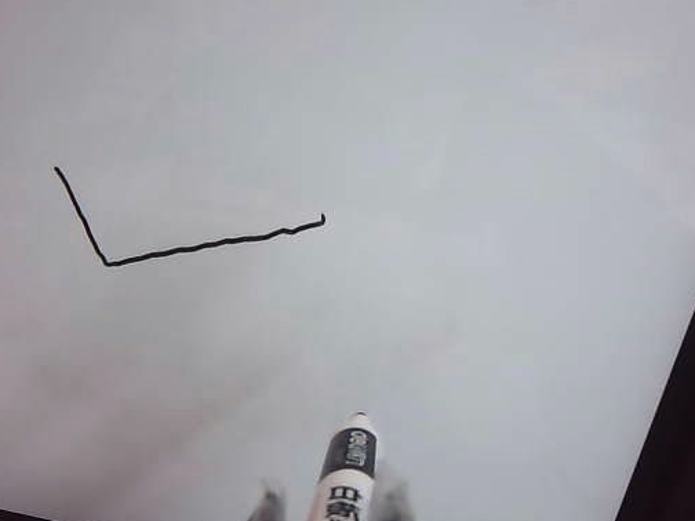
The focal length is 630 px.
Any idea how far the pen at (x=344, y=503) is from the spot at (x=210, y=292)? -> 236 millimeters
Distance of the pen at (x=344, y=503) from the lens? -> 98 millimeters
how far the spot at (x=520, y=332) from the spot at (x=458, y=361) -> 34 millimeters
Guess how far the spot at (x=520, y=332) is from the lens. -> 300 millimeters
